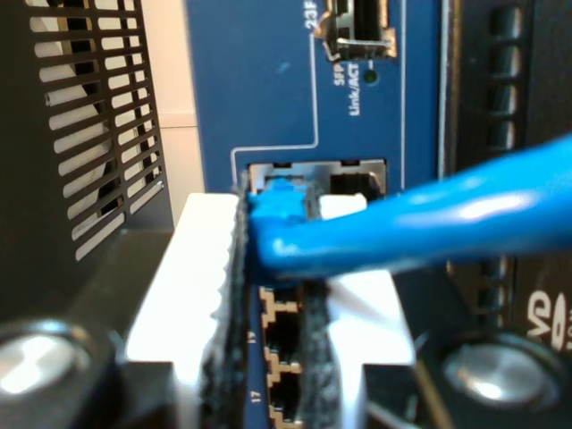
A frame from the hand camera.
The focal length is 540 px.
viewer distance to the port @ (308, 174): 4.0 inches
viewer distance to the surface at (488, 92): 3.4 inches
viewer distance to the surface at (226, 185): 4.1 inches
viewer distance to the surface at (492, 307): 3.8 inches
viewer distance to the surface at (4, 157): 11.2 inches
